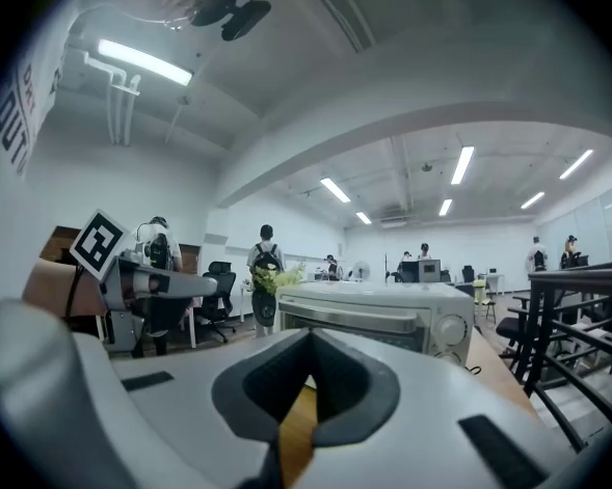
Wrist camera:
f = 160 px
how far away is the oven at (378, 311) from the camera in this shot
(Unit: metres)

0.25 metres

